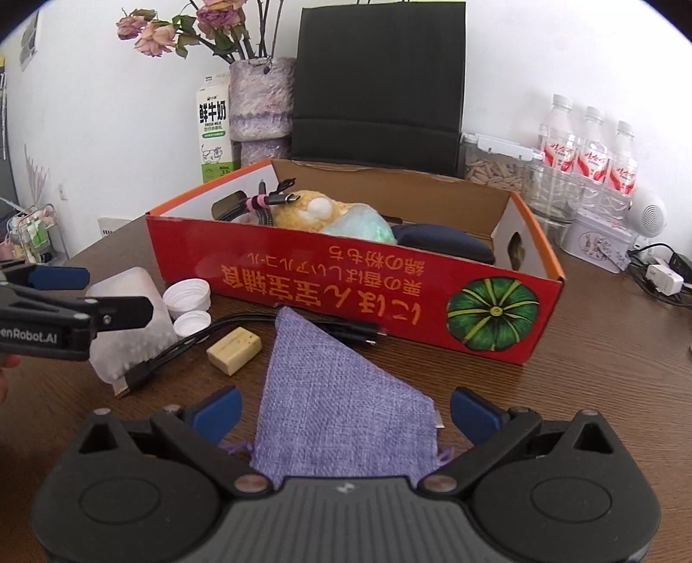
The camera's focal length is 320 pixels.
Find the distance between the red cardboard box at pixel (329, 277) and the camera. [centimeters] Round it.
21cm

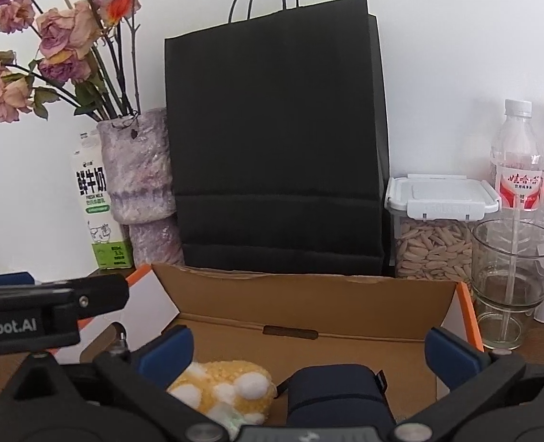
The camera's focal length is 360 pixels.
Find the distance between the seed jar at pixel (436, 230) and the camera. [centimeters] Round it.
32cm

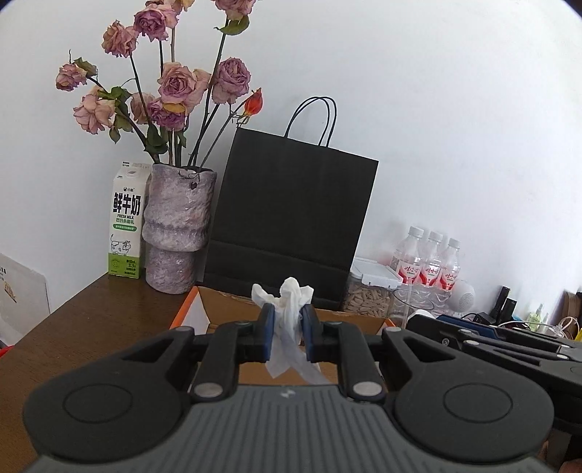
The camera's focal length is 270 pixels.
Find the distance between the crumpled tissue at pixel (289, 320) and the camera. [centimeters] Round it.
14cm

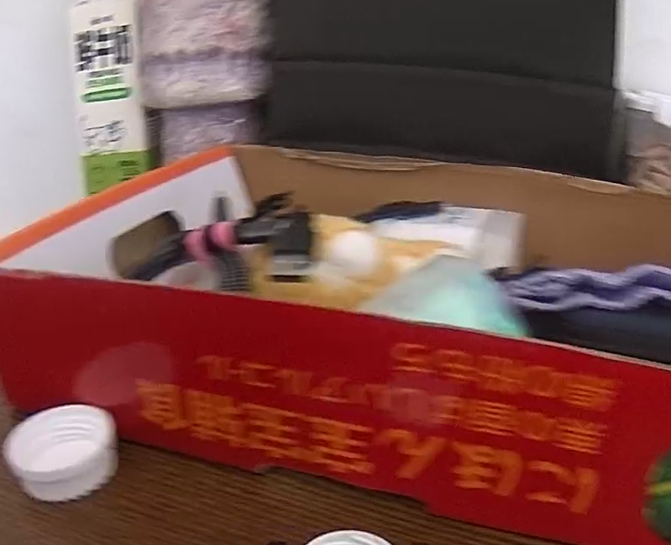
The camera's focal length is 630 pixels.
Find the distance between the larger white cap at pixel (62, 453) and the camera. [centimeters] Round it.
20cm

